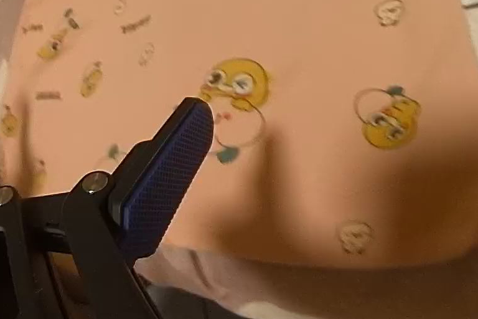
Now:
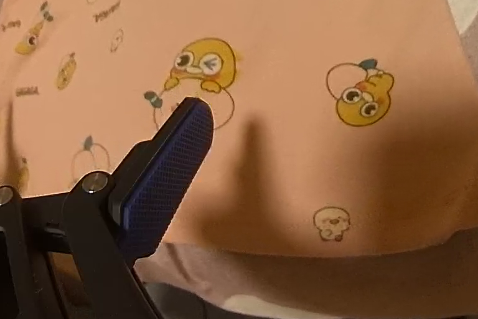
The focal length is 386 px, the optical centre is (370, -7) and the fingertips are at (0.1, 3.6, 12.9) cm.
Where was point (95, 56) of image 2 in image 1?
[122, 67]
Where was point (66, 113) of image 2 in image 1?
[90, 120]
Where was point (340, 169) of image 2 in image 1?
[364, 186]
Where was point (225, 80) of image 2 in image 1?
[257, 100]
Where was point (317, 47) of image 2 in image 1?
[346, 72]
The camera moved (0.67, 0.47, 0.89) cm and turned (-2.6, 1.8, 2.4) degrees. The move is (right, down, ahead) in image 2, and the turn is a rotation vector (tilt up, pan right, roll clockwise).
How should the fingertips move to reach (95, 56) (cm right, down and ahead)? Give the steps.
Match in image 1: (122, 67)
Lens distortion: too large to triangulate
Depth ~ 16.0 cm
Right of the camera ~ -14.2 cm
Down from the camera ~ 3.2 cm
From the fingertips = (right, down, depth) - fingertips = (-14.2, 3.2, 16.0) - (0.1, 3.6, 12.9) = (-14.3, -0.4, 3.1) cm
If I closed now, would that point be between the fingertips? no
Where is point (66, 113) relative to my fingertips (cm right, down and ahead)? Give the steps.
Match in image 1: (90, 120)
Lens distortion: too large to triangulate
Depth ~ 15.0 cm
Right of the camera ~ -16.2 cm
Down from the camera ~ 6.4 cm
From the fingertips = (right, down, depth) - fingertips = (-16.2, 6.4, 15.0) - (0.1, 3.6, 12.9) = (-16.3, 2.8, 2.1) cm
If I closed now, would that point be between the fingertips? no
